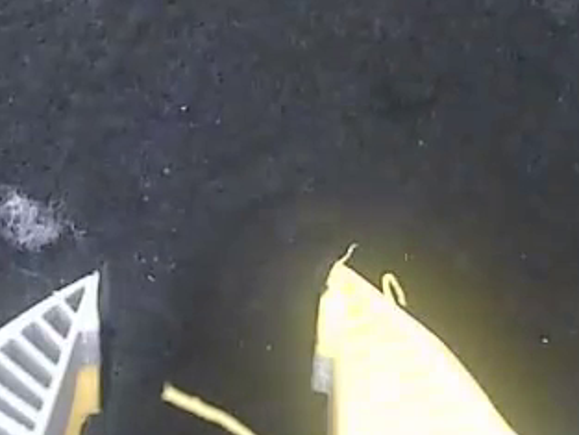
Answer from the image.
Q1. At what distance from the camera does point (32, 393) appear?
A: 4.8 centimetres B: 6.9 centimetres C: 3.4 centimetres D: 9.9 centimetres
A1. D

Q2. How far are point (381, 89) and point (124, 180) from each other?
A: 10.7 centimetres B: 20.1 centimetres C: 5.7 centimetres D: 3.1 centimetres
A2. C

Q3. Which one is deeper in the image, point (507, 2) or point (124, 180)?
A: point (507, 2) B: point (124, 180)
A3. A

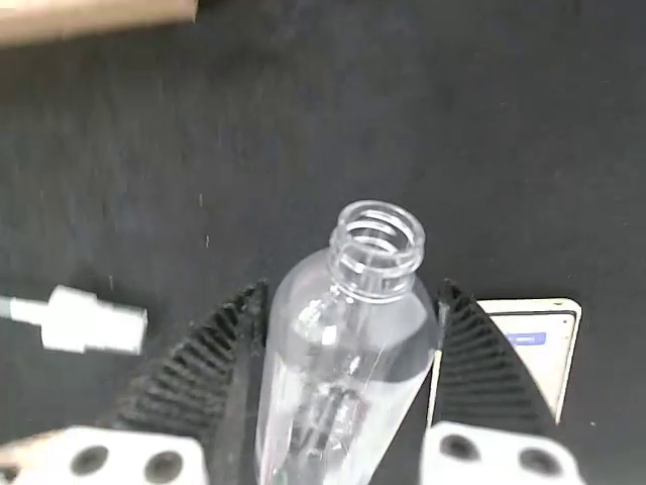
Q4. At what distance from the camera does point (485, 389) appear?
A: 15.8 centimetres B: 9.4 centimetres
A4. B

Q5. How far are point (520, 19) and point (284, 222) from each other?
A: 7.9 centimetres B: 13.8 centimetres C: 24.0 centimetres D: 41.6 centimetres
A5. B

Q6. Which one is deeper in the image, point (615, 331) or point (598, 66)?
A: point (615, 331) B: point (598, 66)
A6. A

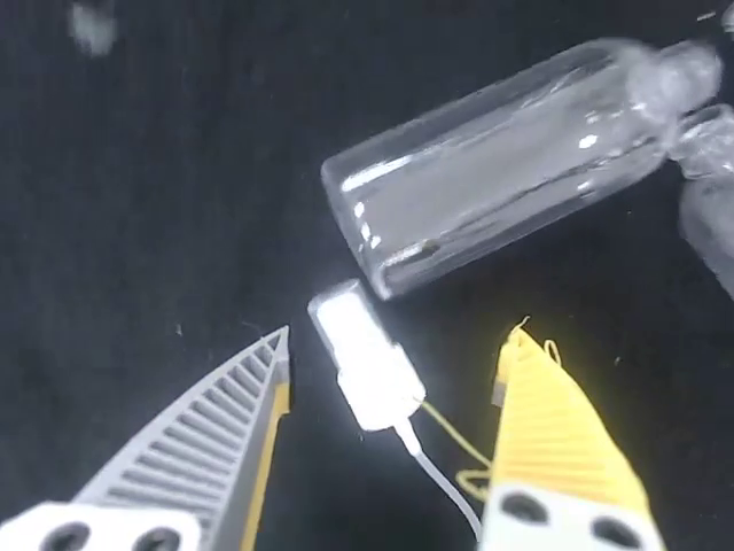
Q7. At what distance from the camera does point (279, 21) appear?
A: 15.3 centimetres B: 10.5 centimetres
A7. A

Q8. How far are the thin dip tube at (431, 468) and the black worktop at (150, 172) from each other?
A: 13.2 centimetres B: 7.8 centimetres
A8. A

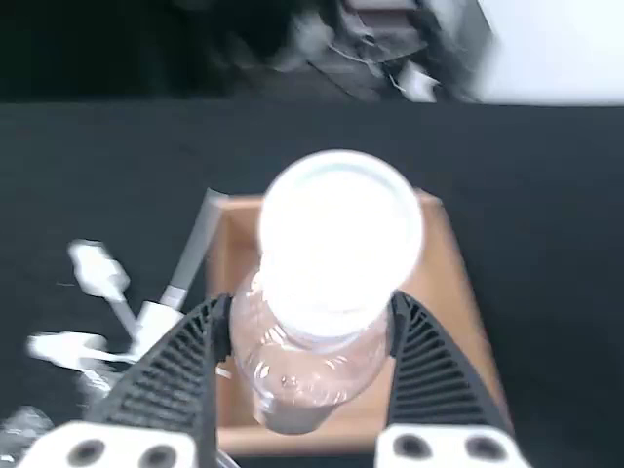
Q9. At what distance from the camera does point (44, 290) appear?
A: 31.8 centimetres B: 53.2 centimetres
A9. A

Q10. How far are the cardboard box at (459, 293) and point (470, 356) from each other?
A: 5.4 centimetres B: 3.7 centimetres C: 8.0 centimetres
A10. B

